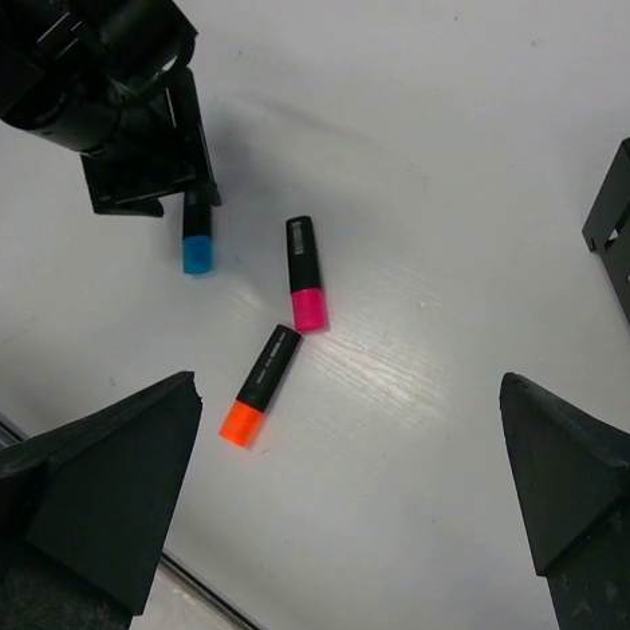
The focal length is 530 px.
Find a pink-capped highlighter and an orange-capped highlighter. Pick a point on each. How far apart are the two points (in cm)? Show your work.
Pink-capped highlighter: at (304, 268), depth ≈ 45.2 cm
Orange-capped highlighter: at (241, 425), depth ≈ 42.6 cm
Gap in the image plane ≈ 13.8 cm
Depth gap = 45.2 - 42.6 = 2.6 cm
Distance = √(gap in the image plane² + depth gap²) = √(13.8² + 2.6²) = 14.0 cm
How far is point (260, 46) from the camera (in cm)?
54.8
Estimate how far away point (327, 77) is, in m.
0.520
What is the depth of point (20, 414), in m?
0.488
